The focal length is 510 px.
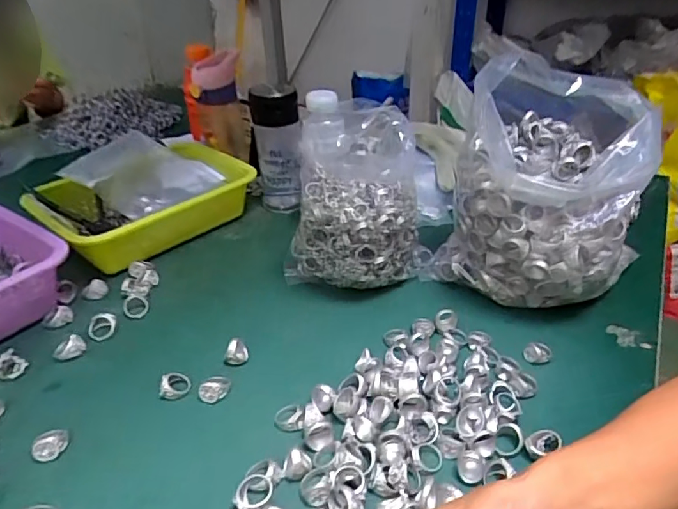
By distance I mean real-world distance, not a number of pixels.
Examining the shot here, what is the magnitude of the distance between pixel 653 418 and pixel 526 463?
0.122m

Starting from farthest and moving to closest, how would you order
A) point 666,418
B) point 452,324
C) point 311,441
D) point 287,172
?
point 287,172, point 452,324, point 311,441, point 666,418

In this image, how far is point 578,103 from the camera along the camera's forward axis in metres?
0.547

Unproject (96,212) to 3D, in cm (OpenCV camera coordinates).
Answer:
(-33.8, -5.9, 74.6)

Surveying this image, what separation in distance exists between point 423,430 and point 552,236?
0.237 metres

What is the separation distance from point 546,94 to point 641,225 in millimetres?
248

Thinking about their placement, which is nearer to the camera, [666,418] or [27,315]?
[666,418]

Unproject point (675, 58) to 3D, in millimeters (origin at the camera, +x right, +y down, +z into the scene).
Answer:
(1050, -613, 1512)

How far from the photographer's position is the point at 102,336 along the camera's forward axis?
1.912 ft

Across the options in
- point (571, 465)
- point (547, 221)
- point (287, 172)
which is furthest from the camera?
point (287, 172)

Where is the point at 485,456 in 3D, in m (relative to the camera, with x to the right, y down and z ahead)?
(0.125, 0.171, 0.424)

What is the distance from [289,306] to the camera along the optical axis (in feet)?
2.089

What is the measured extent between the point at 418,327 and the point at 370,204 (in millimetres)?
151

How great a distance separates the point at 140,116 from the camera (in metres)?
1.108

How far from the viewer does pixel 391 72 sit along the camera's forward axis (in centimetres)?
265.2

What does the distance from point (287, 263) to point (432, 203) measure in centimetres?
27.1

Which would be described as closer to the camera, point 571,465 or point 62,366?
point 571,465

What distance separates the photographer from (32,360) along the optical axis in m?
0.545

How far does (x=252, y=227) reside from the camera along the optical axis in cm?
77.9

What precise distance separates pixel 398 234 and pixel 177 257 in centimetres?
30.7

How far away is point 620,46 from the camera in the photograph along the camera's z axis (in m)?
1.643

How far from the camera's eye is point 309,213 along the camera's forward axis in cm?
57.6

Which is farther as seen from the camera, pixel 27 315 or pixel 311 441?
pixel 27 315
